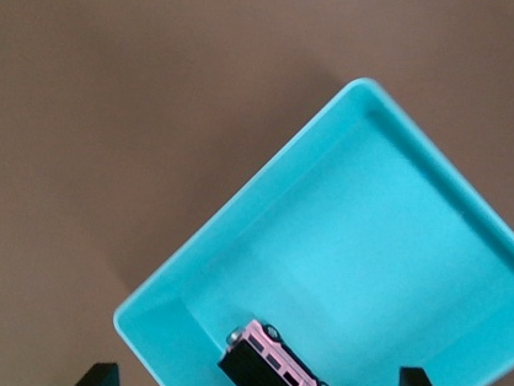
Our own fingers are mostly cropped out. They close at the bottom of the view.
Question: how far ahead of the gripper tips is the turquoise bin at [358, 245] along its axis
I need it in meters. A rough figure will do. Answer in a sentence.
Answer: The approach depth from the fingertips to the turquoise bin at [358, 245] is about 0.31 m.

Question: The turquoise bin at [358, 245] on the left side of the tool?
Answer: Nope

